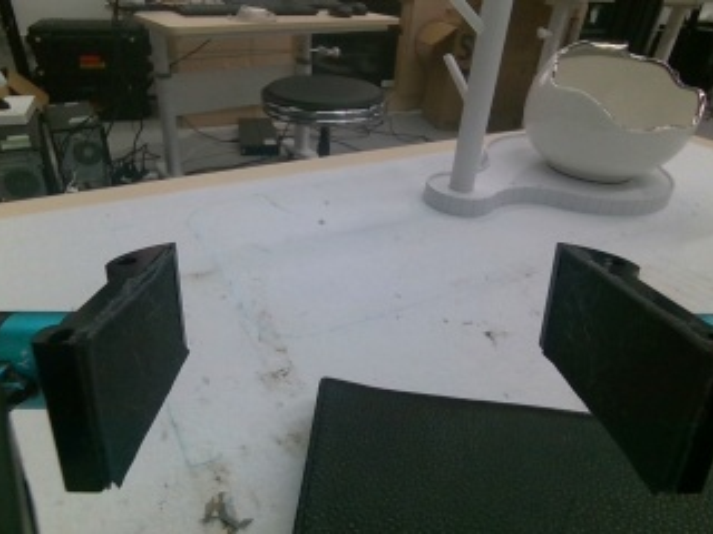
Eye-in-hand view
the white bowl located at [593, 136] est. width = 0.130 m
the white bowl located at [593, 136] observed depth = 0.389 m
